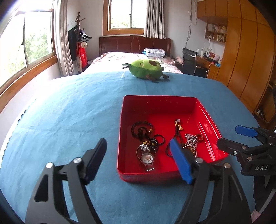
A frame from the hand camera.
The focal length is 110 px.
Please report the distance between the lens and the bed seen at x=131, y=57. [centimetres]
about 202.1 centimetres
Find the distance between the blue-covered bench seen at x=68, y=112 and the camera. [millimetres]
about 346 millimetres
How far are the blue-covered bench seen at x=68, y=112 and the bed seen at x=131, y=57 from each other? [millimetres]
about 2057 millimetres
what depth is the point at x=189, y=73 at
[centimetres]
about 206.0 centimetres
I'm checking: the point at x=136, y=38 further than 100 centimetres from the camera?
yes
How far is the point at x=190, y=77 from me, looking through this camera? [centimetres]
about 65.0 centimetres
